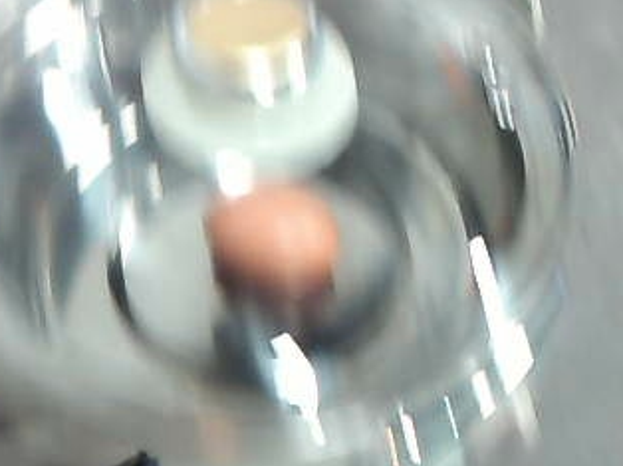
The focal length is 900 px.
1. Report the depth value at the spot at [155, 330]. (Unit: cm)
42 cm
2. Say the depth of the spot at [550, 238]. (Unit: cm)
32 cm
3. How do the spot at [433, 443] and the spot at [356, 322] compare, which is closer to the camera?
the spot at [433, 443]
